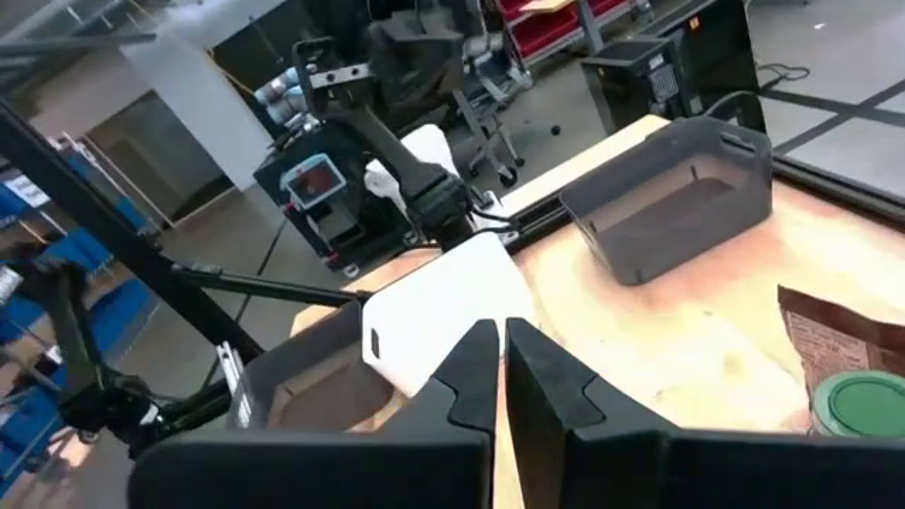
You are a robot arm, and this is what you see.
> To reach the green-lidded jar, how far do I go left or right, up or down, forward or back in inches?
Right 7.2 inches; down 3.3 inches; forward 3.4 inches.
